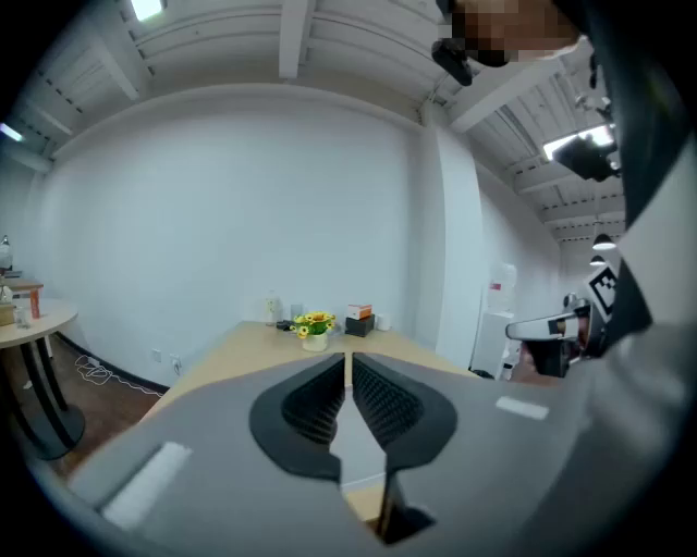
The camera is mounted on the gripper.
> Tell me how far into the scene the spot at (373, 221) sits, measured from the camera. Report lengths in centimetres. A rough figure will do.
115 centimetres
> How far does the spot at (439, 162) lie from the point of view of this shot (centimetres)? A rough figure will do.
109 centimetres
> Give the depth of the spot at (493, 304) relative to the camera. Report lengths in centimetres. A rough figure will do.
126 centimetres
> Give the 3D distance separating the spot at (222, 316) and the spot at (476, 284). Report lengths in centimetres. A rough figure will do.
191 centimetres
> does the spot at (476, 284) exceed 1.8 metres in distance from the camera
no
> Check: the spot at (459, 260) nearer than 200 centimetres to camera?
yes
